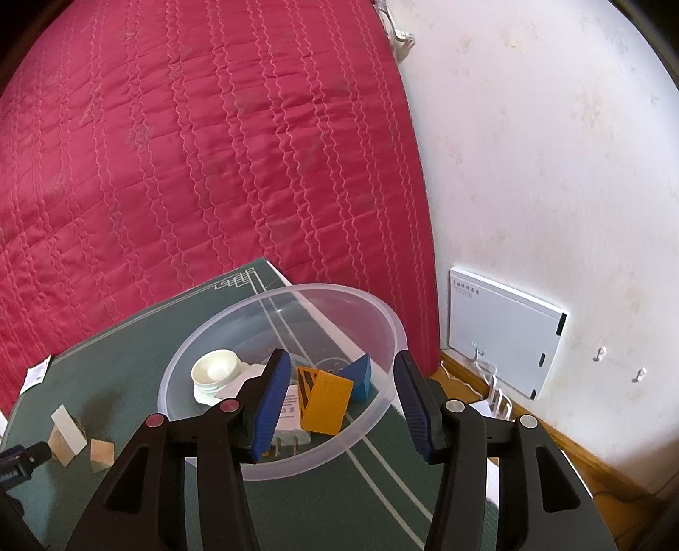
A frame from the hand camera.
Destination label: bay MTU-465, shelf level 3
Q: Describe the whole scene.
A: A clear plastic bowl holding a few small items, including an orange block with dark stripes and a blue block, sits on a dark green mat with white lines. Black gripper fingers reach in from the bottom, and a few small wooden-looking blocks lie on the mat to the left. Behind the mat are a red quilted fabric and a scuffed white wall with a flat white panel leaning against it.
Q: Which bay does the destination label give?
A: The label gives bay MTU-465.
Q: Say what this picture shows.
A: It shows black gripper fingers in front of a clear bowl of small objects on a dark green mat, with red quilted fabric and a white wall behind.
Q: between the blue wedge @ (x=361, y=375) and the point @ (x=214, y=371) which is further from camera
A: The point @ (x=214, y=371).
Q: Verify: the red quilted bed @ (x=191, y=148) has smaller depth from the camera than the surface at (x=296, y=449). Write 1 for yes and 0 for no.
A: 0
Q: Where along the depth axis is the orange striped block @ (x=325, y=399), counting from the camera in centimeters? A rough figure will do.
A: Approx. 15 centimetres.
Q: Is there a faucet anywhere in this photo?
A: No, there is no faucet in view.
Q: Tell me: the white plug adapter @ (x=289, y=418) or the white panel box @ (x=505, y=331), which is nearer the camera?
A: The white plug adapter.
